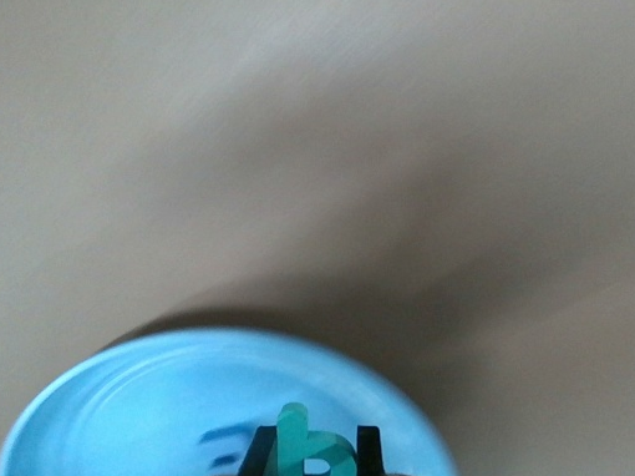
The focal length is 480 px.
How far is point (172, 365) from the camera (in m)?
0.196
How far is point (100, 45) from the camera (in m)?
0.164
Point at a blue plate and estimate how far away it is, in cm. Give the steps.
Pixel: (158, 415)
Edge pixels: (0, 454), (413, 405)
Apparent span = sqrt((413 - 0)^2 + (454 - 405)^2) = 416 px
Actual span ≈ 16.6 cm
Distance from the camera = focal length * actual span / apparent span = 480 * 16.6 / 416 = 19.2 cm
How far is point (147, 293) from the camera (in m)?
0.195
